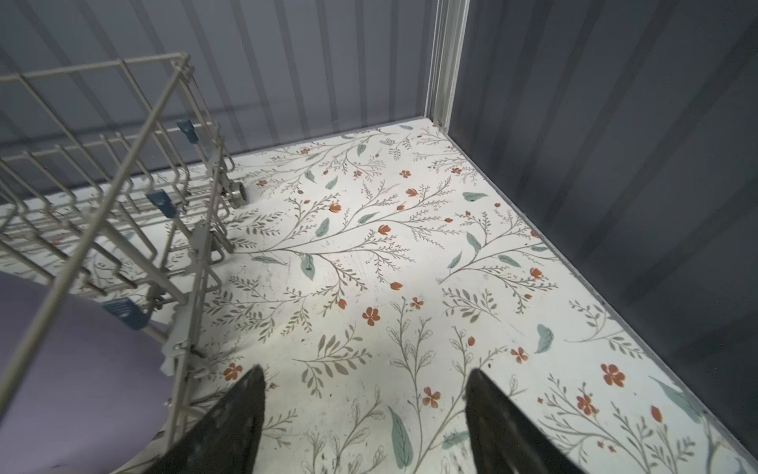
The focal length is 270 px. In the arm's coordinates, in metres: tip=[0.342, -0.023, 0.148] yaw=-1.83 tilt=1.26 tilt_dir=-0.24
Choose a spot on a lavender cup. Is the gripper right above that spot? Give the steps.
Lavender cup: at (82, 369)
Where the gripper would land: (372, 448)
Gap right in the picture ≈ -0.129 m
Gap up in the picture ≈ 0.013 m
Picture right, in the arm's axes = (cos(yaw), sin(yaw)) = (cos(-1.83), sin(-1.83)) = (-0.256, -0.967)
Picture up, in the arm's axes = (-sin(yaw), cos(yaw)) = (0.967, -0.256)
Move = gap right * picture right + gap up * picture up = -0.129 * (-0.256, -0.967) + 0.013 * (0.967, -0.256) = (0.046, 0.121) m
New position = tip + move = (0.342, -0.023) + (0.046, 0.121) = (0.388, 0.098) m
Length of the move = sqrt(0.046^2 + 0.121^2) = 0.129 m
Lined up (within 0.02 m)? 0.129 >= 0.02, so no
